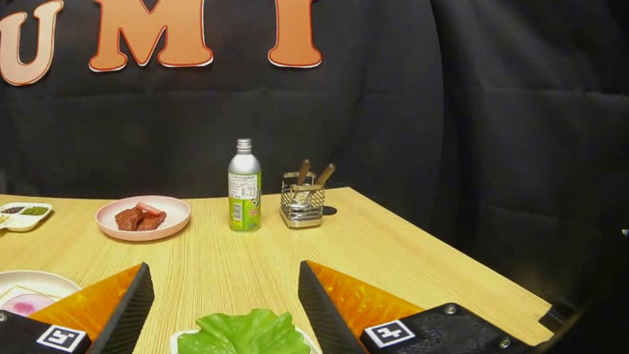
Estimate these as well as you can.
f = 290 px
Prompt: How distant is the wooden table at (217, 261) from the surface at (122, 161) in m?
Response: ~0.520 m

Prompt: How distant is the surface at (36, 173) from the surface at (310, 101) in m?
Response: ~0.933 m

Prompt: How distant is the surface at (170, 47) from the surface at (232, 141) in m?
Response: ~0.354 m

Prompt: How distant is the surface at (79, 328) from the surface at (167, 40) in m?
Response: ~0.810 m

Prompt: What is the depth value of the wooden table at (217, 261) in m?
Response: Depth: 0.430 m.

